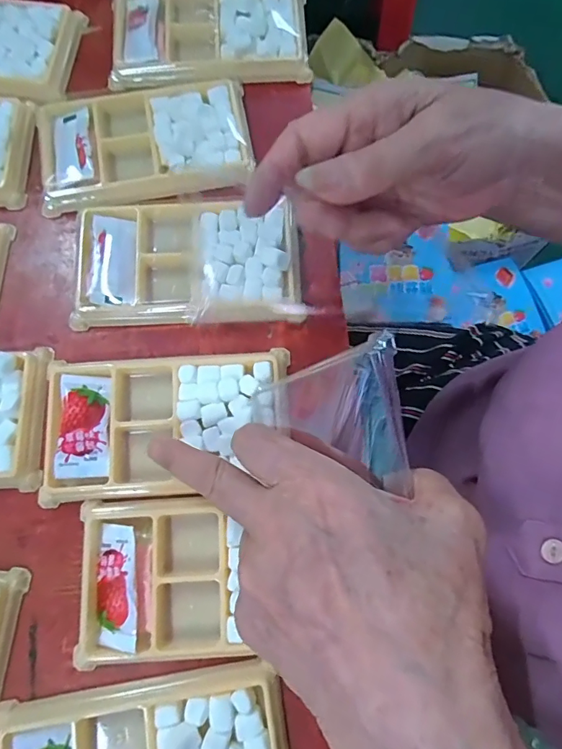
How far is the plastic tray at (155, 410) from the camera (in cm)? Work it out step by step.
Endpoints: (48, 384), (287, 371)
True span ≈ 13.2 cm
Span in pixels = sqrt((287 - 48)^2 + (384 - 371)^2) = 239 px
Focal length ≈ 460 px
Distance from the camera = focal length * true span / span in pixels = 460 * 13.2 / 239 = 25.4 cm
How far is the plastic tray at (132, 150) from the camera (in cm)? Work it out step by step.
Endpoints: (40, 161), (248, 125)
True span ≈ 13.7 cm
Span in pixels = sqrt((248 - 40)^2 + (161 - 125)^2) = 211 px
Distance from the camera = focal length * true span / span in pixels = 460 * 13.7 / 211 = 29.9 cm
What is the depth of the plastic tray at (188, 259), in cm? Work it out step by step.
Endpoints: (77, 269), (299, 260)
True span ≈ 13.5 cm
Span in pixels = sqrt((299 - 77)^2 + (269 - 260)^2) = 222 px
Distance from the camera = focal length * true span / span in pixels = 460 * 13.5 / 222 = 28.0 cm
